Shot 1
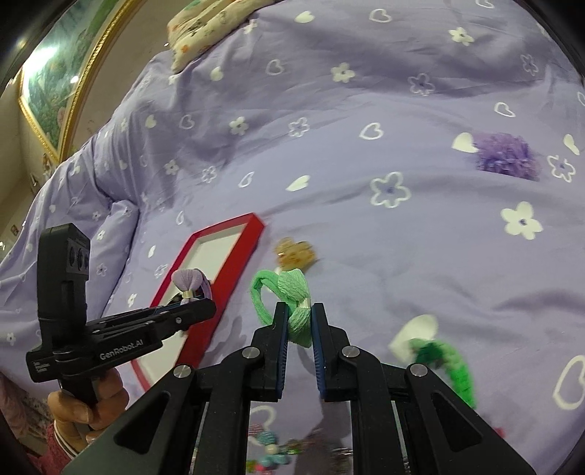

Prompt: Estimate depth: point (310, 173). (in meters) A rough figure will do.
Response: 0.32

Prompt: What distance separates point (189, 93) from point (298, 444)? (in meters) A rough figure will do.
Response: 0.65

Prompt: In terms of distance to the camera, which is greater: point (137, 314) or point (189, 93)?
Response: point (189, 93)

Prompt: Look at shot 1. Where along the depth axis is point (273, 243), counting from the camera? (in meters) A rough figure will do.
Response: 0.28

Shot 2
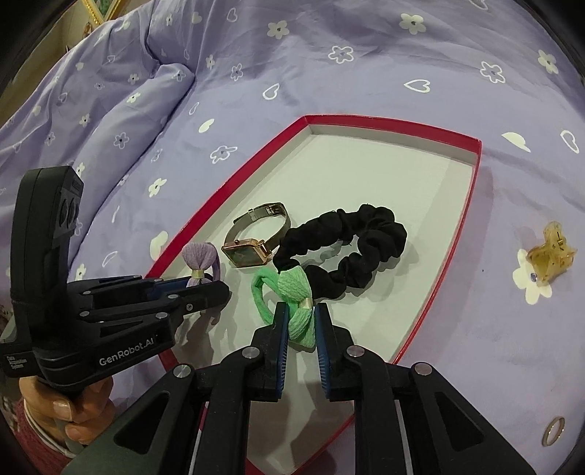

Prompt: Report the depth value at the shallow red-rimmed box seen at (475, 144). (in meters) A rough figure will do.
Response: 0.13

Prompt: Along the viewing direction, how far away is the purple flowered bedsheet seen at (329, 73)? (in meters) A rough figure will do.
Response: 0.27

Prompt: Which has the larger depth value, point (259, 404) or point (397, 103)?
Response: point (397, 103)

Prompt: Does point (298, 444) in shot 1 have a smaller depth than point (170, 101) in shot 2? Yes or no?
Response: Yes

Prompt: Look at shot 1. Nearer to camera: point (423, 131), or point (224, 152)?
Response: point (423, 131)

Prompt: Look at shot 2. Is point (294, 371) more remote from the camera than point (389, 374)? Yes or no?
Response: Yes

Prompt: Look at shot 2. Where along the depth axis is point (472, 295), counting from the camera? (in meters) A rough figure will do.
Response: 0.11

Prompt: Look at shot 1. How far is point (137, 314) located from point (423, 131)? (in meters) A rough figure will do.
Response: 0.41

